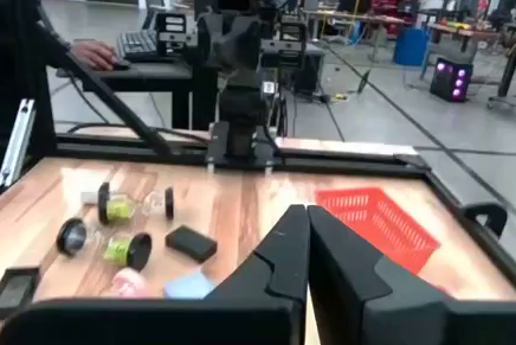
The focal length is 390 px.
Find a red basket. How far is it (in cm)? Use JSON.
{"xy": [366, 209], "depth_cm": 59.8}
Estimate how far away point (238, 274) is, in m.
0.067
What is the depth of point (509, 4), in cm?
464.4
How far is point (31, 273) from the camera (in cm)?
42.2
